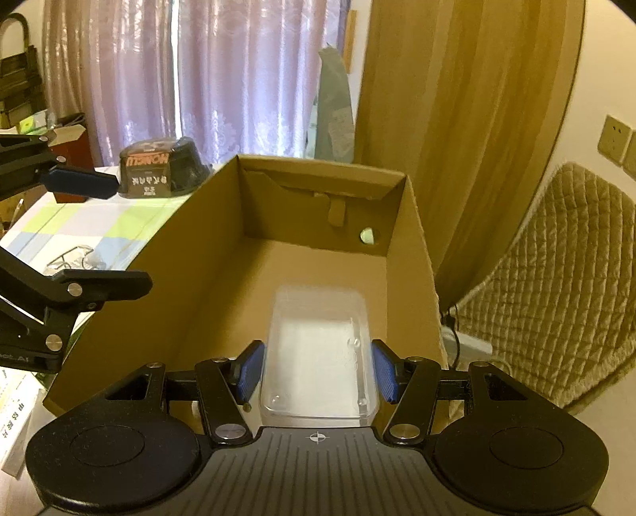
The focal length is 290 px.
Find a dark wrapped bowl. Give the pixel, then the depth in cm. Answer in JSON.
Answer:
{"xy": [159, 170], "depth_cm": 46.2}

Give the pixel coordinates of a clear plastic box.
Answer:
(318, 357)

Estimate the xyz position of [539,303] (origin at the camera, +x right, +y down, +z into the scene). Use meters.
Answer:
(0.462, 0.057, 0.492)

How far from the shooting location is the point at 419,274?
0.22 meters

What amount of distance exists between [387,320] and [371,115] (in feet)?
1.38

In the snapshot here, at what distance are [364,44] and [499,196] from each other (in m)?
0.48

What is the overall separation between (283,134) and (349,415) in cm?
143.4

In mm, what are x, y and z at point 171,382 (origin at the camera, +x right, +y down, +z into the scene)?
(-46, 34, 82)

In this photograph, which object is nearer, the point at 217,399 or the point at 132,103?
the point at 217,399

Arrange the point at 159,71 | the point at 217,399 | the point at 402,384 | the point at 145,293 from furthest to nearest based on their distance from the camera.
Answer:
the point at 159,71
the point at 145,293
the point at 402,384
the point at 217,399

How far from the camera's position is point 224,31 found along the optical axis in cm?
96.5

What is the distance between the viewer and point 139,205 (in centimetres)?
46.8

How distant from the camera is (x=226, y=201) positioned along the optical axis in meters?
0.33

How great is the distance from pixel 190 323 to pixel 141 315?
0.09 metres

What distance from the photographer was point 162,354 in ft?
0.77

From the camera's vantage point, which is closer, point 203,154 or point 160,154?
point 160,154

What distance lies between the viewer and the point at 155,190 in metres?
0.48

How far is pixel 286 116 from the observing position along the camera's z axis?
4.149ft

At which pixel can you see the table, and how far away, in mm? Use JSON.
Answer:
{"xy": [99, 230], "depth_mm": 411}

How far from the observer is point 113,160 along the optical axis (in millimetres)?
1349

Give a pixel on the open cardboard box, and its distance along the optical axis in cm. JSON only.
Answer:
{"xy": [318, 246], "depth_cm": 40.3}
